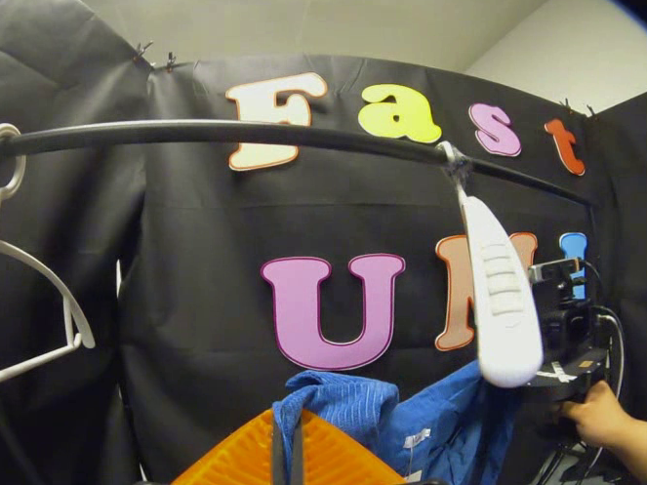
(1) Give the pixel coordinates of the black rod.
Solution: [248, 134]
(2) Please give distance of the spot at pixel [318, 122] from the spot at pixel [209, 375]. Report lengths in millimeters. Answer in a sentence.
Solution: The distance separating the spot at pixel [318, 122] and the spot at pixel [209, 375] is roughly 698 mm.
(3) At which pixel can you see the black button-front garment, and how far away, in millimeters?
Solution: I can't find the black button-front garment in this picture.
